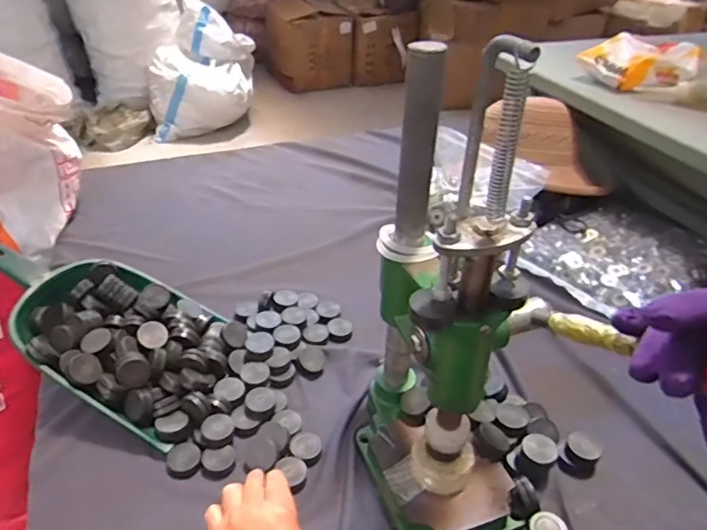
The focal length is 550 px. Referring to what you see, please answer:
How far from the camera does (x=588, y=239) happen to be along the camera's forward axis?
0.85 metres

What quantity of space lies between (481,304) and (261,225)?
0.65m

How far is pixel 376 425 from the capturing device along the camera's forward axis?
1.851 ft

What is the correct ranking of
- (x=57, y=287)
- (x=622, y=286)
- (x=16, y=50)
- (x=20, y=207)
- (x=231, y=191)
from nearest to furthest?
(x=57, y=287) → (x=622, y=286) → (x=20, y=207) → (x=231, y=191) → (x=16, y=50)

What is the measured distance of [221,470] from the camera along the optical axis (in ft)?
1.74

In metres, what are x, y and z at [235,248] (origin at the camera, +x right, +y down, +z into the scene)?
(-0.211, -0.028, 0.956)

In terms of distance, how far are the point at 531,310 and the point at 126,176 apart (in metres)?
0.83

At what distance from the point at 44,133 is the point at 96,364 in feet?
1.68

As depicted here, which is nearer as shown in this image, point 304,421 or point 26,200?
point 304,421

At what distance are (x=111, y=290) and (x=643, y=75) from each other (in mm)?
894

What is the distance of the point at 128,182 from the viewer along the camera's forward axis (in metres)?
1.02

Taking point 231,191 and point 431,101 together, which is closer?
point 431,101

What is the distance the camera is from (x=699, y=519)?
0.52 meters

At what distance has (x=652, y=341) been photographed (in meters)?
0.33

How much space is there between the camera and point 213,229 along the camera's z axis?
0.98 meters

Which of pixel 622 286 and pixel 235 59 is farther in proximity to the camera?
pixel 235 59

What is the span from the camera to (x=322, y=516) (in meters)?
0.50

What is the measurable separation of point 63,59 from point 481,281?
266.6 cm

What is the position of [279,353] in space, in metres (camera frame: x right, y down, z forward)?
(-0.089, 0.107, 0.644)

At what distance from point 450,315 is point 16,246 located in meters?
0.75

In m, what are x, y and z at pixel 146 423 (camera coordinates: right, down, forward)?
(-0.217, 0.166, 0.556)

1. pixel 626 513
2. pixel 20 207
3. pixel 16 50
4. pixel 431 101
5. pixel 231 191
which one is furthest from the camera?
pixel 16 50

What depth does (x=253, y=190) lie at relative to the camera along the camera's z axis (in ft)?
3.43
